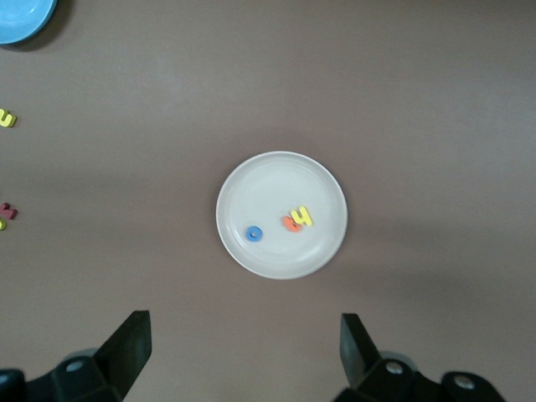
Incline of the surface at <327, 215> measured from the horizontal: 17°
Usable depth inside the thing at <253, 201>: 2 cm
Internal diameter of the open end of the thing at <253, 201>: 19 cm
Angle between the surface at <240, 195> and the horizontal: 14°
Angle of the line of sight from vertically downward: 12°
